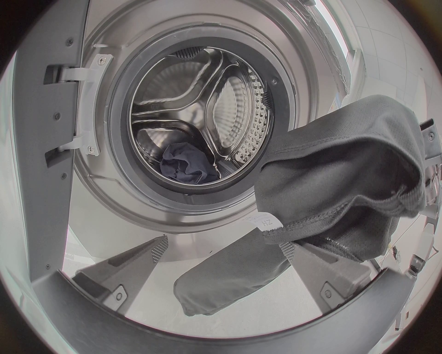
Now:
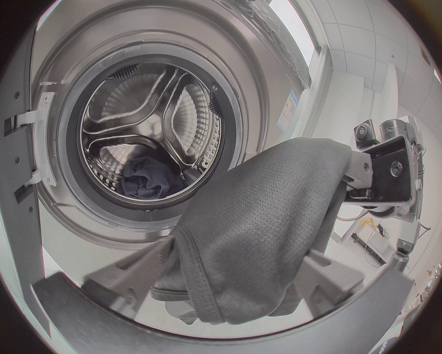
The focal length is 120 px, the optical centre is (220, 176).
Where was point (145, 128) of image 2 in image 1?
[185, 115]
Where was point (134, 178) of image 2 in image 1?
[173, 162]
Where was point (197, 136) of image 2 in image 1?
[233, 129]
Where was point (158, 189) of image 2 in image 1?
[198, 175]
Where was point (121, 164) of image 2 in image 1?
[156, 147]
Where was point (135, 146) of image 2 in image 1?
[172, 132]
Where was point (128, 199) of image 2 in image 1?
[169, 180]
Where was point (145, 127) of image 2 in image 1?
[185, 114]
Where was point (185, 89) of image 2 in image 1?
[228, 81]
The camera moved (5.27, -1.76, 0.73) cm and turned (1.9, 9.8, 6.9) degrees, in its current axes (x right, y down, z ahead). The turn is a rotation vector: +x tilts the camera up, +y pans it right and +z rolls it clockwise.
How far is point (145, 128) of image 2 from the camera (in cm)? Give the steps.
Match in image 1: (185, 115)
Lens distortion: too large to triangulate
Depth ~ 34.9 cm
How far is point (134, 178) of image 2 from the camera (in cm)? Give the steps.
Match in image 1: (173, 162)
Lens distortion: too large to triangulate
Depth ~ 30.7 cm
